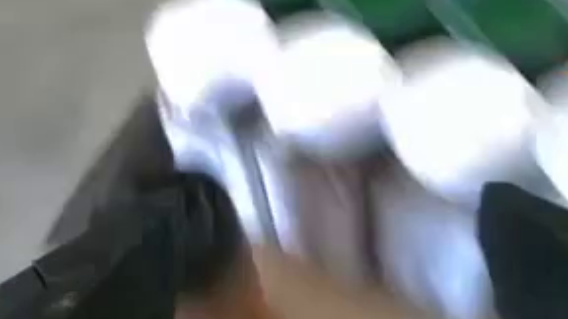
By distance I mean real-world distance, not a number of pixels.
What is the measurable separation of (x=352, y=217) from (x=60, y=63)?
5.029 feet

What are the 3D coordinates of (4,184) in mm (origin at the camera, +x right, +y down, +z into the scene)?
(-619, 53, 1412)

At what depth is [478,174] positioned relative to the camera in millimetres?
180

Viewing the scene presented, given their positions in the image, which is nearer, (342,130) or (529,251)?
(529,251)

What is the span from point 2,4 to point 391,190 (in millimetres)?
1848

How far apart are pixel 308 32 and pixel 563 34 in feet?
0.267

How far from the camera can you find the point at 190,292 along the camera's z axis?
0.188m

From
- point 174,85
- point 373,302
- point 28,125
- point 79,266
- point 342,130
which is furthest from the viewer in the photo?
point 28,125

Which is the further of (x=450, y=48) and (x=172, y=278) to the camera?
(x=450, y=48)

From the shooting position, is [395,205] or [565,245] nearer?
[565,245]

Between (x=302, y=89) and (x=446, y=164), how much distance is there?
0.050 meters

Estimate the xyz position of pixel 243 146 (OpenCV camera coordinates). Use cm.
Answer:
(-1.4, -0.5, 22.6)

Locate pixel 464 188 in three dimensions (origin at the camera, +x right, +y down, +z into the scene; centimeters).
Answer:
(5.1, 0.8, 18.4)

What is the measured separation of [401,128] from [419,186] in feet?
0.071

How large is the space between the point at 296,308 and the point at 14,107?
1446mm

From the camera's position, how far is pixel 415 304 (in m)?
0.265

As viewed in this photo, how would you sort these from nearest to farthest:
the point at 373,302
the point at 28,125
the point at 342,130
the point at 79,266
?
the point at 79,266 → the point at 342,130 → the point at 373,302 → the point at 28,125

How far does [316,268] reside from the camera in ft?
0.912

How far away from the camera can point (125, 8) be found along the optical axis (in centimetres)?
170.4

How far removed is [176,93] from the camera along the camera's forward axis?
214mm

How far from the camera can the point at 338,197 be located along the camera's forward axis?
8.55 inches

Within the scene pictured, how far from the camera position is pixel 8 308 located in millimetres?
65

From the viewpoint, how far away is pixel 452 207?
19.6cm
